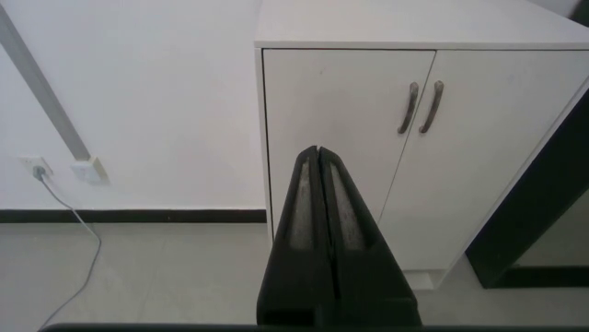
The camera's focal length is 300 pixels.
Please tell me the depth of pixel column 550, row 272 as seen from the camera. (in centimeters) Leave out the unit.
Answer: 101.8
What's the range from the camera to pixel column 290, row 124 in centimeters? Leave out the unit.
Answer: 53.6
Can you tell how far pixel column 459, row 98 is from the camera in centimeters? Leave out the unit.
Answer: 51.6
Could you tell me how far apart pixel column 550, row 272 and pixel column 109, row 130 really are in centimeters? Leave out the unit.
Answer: 152.7
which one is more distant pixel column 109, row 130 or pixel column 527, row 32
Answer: pixel column 109, row 130
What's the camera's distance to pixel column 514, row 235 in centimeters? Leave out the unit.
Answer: 87.9
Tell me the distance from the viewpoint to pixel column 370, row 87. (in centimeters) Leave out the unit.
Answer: 49.3
